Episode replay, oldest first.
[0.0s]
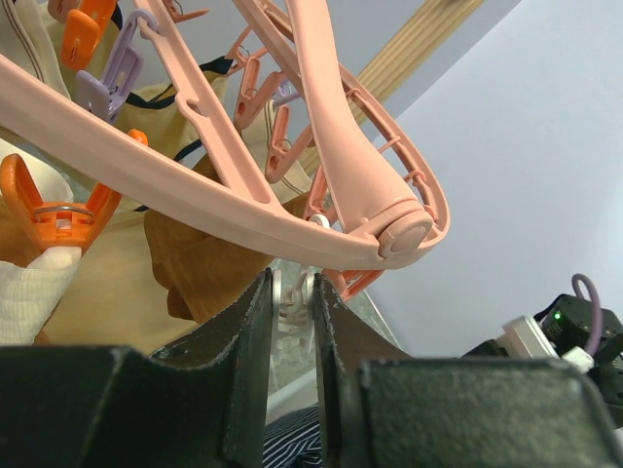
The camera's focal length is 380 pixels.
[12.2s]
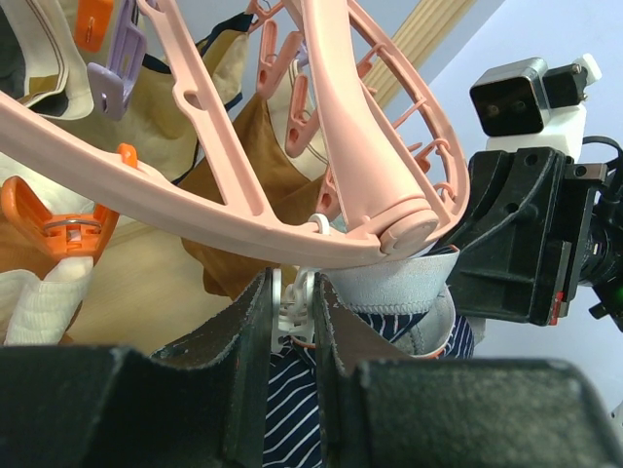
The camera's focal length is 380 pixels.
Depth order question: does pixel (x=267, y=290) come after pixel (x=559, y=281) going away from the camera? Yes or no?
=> No
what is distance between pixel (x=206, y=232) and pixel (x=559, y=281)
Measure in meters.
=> Around 0.200 meters.
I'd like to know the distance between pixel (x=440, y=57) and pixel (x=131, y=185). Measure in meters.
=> It's about 0.931 meters.
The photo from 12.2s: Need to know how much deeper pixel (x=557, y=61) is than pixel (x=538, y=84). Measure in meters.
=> That's about 0.531 meters.
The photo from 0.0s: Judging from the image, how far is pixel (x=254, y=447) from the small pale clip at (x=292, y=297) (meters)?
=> Straight line: 0.065 meters.
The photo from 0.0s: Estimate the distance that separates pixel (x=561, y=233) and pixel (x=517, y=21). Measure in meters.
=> Approximately 0.482 meters.
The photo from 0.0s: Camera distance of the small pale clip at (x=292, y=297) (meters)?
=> I'd estimate 0.146 meters.
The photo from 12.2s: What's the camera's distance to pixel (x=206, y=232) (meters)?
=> Pixel (x=206, y=232) sits about 0.110 meters away.
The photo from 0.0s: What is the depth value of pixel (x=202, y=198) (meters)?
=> Looks like 0.110 meters.
